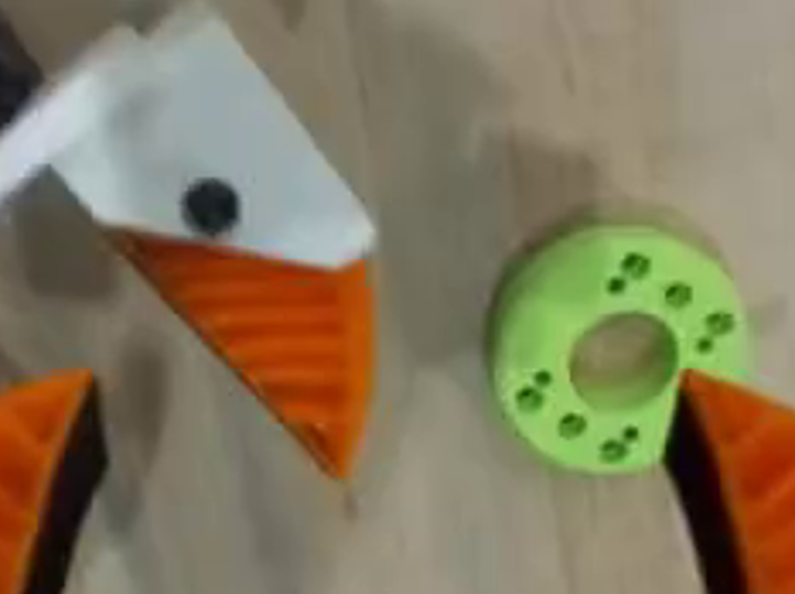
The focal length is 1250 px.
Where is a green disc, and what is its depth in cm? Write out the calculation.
Position in the image: (622, 315)
Edges: (517, 432), (701, 254)
Size in pixels = sqrt((701 - 517)**2 + (432 - 254)**2) = 256 px
Physical size ~ 8.6 cm
Depth = focal length * physical size / size in pixels = 1250 * 8.6 / 256 = 42.0 cm
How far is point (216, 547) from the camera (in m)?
0.461
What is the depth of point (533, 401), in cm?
43.6
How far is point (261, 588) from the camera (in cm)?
46.9
